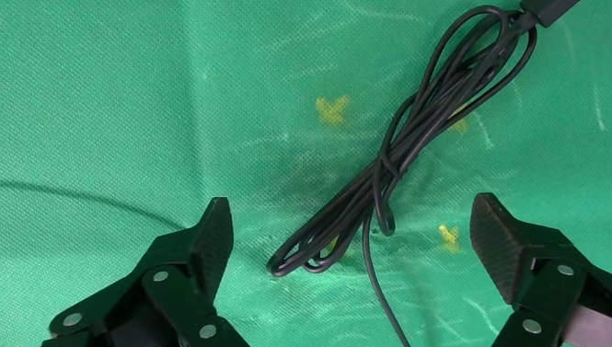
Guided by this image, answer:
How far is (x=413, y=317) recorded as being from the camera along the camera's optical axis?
0.206 meters

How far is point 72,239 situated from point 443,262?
0.573ft

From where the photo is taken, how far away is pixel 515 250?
113 millimetres

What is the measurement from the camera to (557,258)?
10.4 centimetres

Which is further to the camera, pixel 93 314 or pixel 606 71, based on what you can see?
pixel 606 71

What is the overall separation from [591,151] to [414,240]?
0.097 m

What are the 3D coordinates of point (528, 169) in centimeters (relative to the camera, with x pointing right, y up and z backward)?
(10.9, 0.2, -19.0)

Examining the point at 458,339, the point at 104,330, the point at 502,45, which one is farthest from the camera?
the point at 458,339

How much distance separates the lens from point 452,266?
20.0 centimetres

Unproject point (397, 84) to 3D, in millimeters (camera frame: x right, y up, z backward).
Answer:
(40, 39, -176)

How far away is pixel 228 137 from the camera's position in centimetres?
17.6

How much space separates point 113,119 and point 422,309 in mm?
173

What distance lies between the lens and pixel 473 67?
0.167m

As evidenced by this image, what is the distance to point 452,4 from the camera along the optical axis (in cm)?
16.9

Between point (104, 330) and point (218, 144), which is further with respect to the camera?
point (218, 144)

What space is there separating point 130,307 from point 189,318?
0.073 feet

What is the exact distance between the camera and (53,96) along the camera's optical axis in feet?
0.543

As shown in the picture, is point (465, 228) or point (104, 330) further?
point (465, 228)

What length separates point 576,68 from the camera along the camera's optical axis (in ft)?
0.589

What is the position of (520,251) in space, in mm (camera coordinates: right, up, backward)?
(61, -22, -111)

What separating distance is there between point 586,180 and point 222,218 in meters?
0.178

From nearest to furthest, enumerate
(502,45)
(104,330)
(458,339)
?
(104,330) → (502,45) → (458,339)

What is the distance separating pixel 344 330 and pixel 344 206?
0.230 ft
